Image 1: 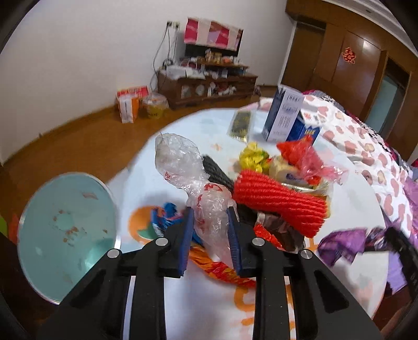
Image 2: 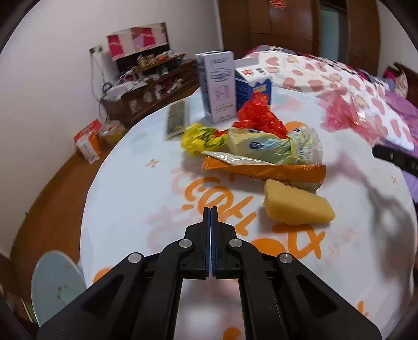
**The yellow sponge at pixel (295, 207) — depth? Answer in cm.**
Roughly 13.0 cm.

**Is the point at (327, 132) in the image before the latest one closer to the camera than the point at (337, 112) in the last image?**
No.

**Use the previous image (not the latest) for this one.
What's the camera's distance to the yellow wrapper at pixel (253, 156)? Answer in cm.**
Roughly 25.4 cm.

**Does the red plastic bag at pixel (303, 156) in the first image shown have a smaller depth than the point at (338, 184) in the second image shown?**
No.

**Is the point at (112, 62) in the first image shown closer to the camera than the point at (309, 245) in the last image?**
No.

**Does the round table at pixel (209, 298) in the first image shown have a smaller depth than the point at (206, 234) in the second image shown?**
No.

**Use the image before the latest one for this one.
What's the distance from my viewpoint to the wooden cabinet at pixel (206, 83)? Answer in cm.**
Roughly 175.2 cm.

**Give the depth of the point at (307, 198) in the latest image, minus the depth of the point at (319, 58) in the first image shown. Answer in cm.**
-200.8 cm.

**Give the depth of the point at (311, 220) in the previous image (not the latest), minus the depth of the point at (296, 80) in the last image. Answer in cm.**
-51.0 cm.

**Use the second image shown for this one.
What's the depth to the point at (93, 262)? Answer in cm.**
Roughly 13.2 cm.

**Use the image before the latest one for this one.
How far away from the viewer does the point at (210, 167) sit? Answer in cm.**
Roughly 21.2 cm.

